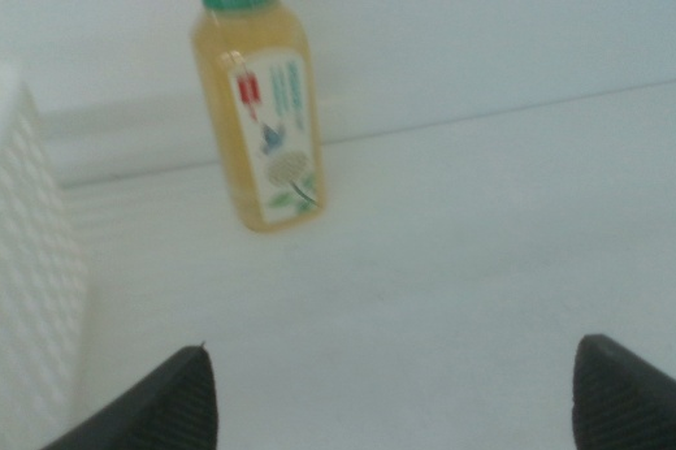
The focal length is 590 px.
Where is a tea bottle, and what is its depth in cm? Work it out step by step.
Pixel: (259, 117)
Edge pixels: (211, 121), (315, 102)
Span in pixels = √((315 - 211)² + (121 - 102)²) = 106 px
Real span ≈ 6.0 cm
Depth = focal length × real span / span in pixels = 590 × 6.0 / 106 = 33.4 cm
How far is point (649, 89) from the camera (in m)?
0.529
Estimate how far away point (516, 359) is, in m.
0.315
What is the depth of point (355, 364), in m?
0.316
